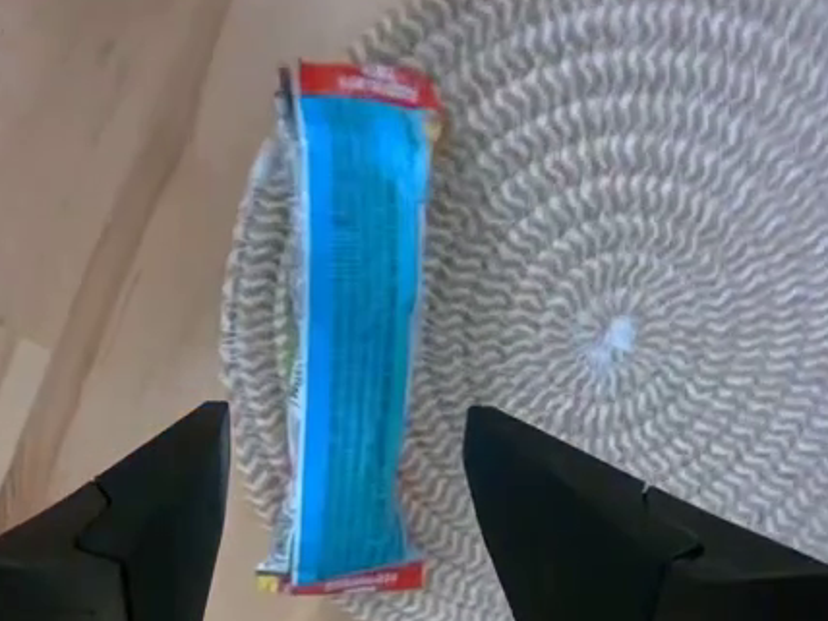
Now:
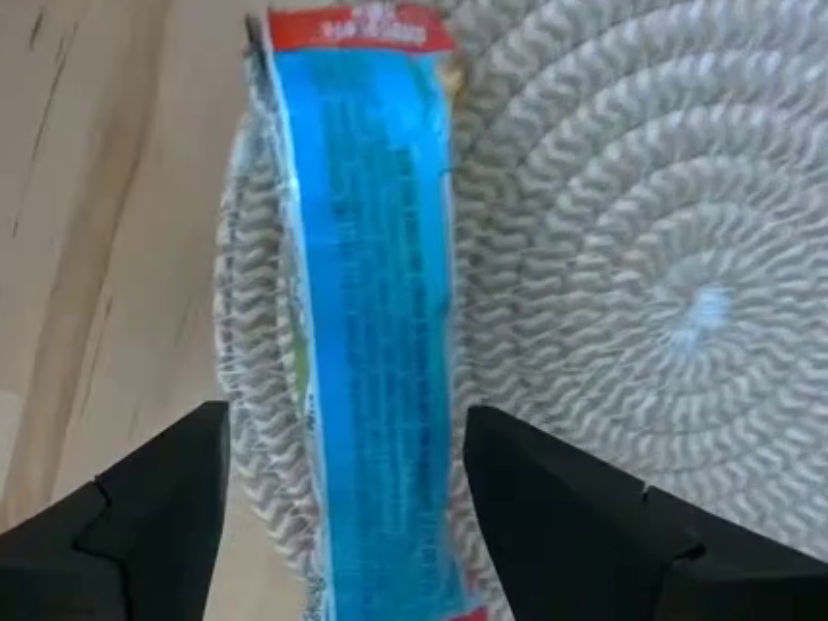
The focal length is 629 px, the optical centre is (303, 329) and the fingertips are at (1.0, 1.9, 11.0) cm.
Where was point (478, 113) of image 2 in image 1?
[452, 159]
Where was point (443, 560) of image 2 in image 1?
[391, 514]
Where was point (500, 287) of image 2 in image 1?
[456, 299]
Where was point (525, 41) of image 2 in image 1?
[494, 108]
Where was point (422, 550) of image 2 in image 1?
[374, 502]
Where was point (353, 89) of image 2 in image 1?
[357, 130]
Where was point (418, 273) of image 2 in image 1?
[394, 278]
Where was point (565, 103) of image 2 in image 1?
[521, 159]
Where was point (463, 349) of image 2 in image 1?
[423, 347]
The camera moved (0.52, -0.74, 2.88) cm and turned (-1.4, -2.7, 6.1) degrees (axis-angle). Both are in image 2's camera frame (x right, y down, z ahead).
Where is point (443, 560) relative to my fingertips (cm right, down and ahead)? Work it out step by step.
In image 1: (391, 514)
Lens distortion: small
Without the rotation = (391, 514) rotated by (1.4, 2.7, -6.1) degrees = (439, 487)
Shift in y = 487 - 560 = -73 px
Pixels from centre = 487 - 329 = 158 px
Depth = (focal length * move down - pixels from centre * move ahead) / shift = (629 * (-0.74) - 158 * 2.88) / (-73) = (-465.46 - 455.04) / (-73) = -920.5 / (-73) = 12.6 cm
Right of the camera = (x - centre x) * depth / focal length = (443 - 303) * 12.6 / 629 = 2.8 cm
Down from the camera = (y - centre y) * depth / focal length = (560 - 329) * 12.6 / 629 = 4.6 cm
Offset = (right, down, depth) - fingertips = (2.8, 4.6, 12.6) - (1.0, 1.9, 11.0) = (1.8, 2.7, 1.6) cm
Would closing now pinch that exact spot? no
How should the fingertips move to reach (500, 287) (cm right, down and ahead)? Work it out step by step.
In image 1: (456, 299)
Lens distortion: small
Without the rotation = (456, 299) rotated by (1.4, 2.7, -6.1) degrees = (483, 265)
Shift in y = 265 - 287 = -22 px
Pixels from centre = 265 - 329 = -64 px
Depth = (focal length * move down - pixels from centre * move ahead) / shift = (629 * (-0.74) - (-64) * 2.88) / (-22) = (-465.46 - (-184.32)) / (-22) = -281.14 / (-22) = 12.8 cm
Right of the camera = (x - centre x) * depth / focal length = (500 - 303) * 12.8 / 629 = 4.0 cm
Down from the camera = (y - centre y) * depth / focal length = (287 - 329) * 12.8 / 629 = -0.9 cm
Offset = (right, down, depth) - fingertips = (4.0, -0.9, 12.8) - (1.0, 1.9, 11.0) = (3.0, -2.8, 1.8) cm
Would closing now pinch that exact spot? no
